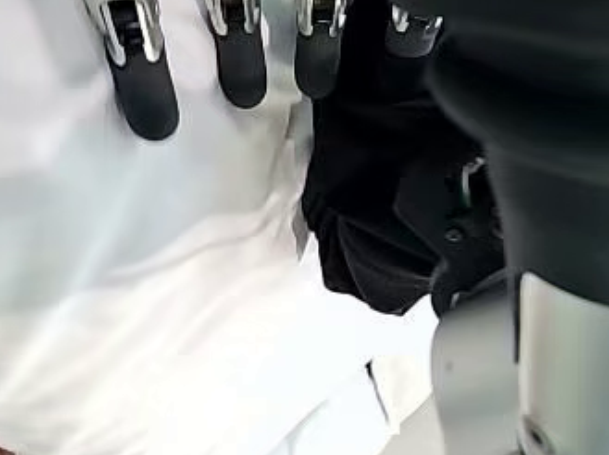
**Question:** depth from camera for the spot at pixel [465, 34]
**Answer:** The spot at pixel [465, 34] lies at roughly 64 mm from the camera.

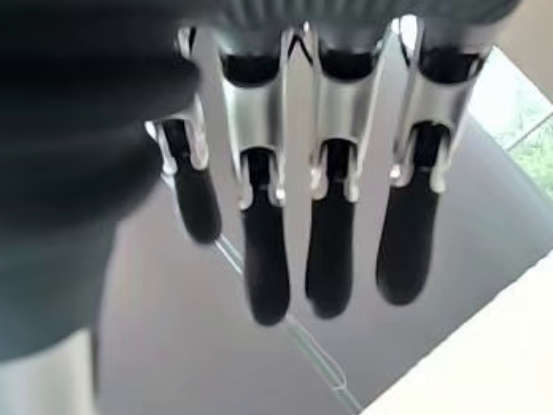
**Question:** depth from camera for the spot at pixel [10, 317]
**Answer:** The spot at pixel [10, 317] lies at roughly 67 mm from the camera.

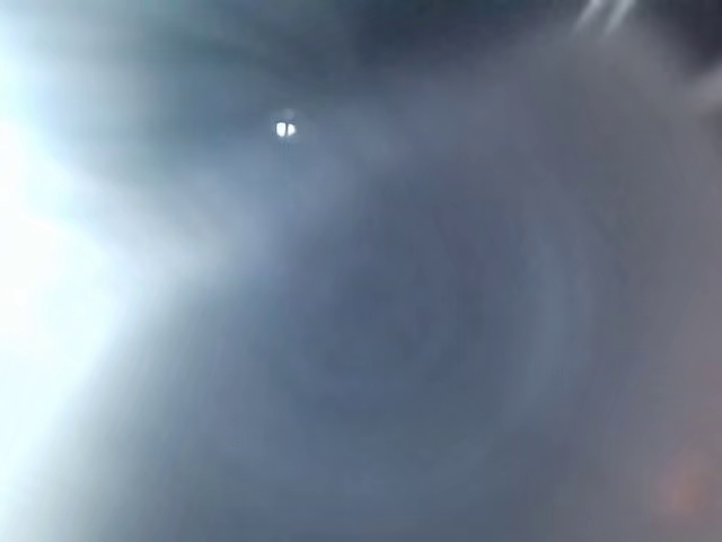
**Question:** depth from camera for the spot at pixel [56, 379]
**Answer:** The spot at pixel [56, 379] lies at roughly 80 mm from the camera.

